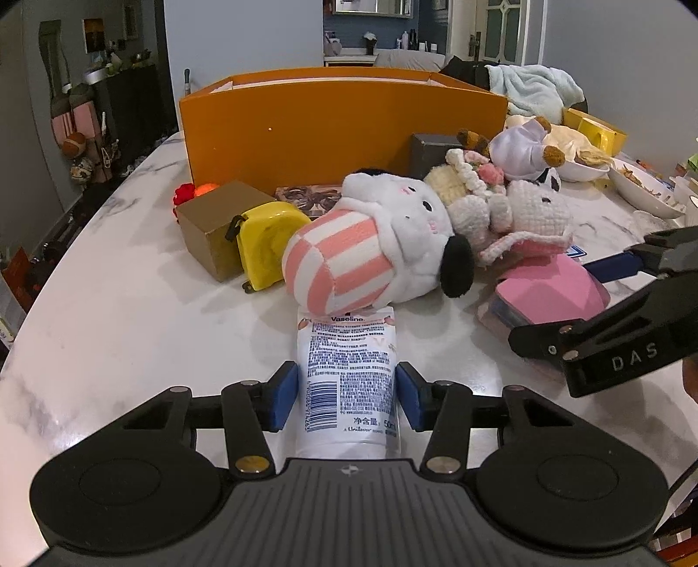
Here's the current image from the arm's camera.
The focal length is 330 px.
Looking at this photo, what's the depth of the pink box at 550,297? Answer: 16.2cm
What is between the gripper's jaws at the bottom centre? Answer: It is a white Vaseline tube with printed text and a barcode.
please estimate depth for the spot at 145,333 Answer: 17.2cm
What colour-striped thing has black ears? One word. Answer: Plush
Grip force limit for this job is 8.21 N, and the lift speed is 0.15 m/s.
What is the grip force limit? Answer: The grip force limit is 8.21 N.
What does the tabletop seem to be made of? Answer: White marble or a marble-look surface
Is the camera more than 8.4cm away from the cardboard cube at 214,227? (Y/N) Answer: Y
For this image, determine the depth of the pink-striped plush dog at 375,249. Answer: 14.5cm
